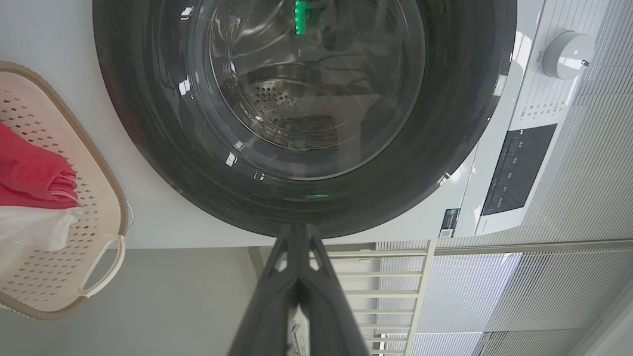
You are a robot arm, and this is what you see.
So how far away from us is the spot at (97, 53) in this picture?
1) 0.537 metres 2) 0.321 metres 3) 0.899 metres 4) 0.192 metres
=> 2)
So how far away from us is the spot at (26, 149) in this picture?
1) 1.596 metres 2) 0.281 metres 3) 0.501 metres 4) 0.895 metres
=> 2)
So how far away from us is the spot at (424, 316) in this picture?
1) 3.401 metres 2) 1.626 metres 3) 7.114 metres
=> 2)
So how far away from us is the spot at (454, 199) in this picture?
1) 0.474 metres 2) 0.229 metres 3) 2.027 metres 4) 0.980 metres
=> 1)
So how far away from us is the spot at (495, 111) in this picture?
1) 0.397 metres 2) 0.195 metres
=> 1)
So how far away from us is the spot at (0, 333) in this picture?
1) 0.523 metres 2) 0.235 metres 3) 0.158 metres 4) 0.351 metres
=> 4)
